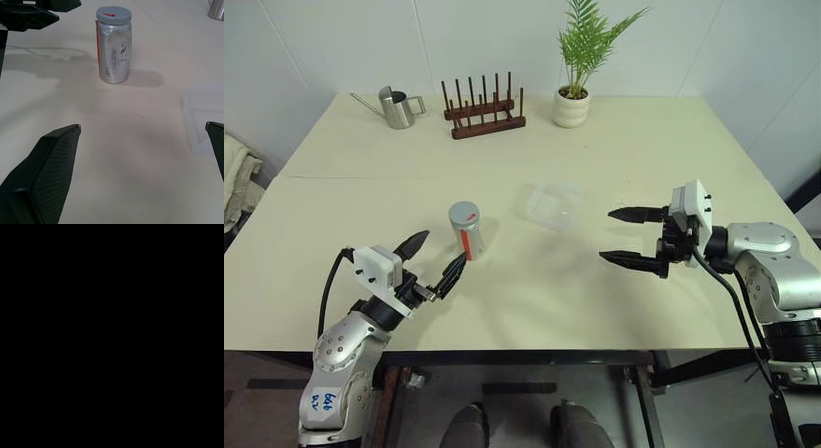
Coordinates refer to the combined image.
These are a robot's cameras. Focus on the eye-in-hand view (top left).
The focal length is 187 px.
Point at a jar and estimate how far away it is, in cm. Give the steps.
Location: (113, 47)
Edges: (97, 44), (131, 44)
Size in pixels = 131 - 97 = 34 px
Real size ≈ 5.1 cm
Distance from the camera = focal length * real size / size in pixels = 187 * 5.1 / 34 = 28.0 cm
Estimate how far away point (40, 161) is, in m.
0.06
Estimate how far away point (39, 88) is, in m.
0.29
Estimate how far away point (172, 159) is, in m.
0.22
